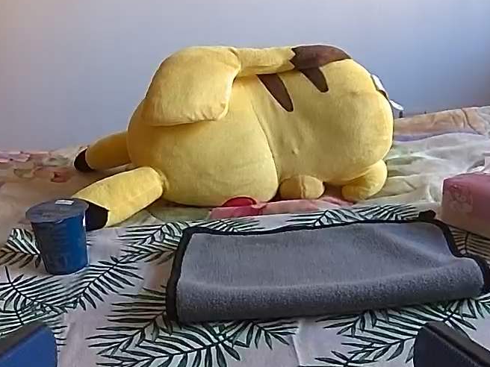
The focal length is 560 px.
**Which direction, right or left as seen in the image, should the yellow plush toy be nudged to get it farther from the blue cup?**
right

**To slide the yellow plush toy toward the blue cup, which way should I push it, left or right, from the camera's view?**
left

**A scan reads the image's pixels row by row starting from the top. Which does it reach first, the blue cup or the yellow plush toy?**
the yellow plush toy

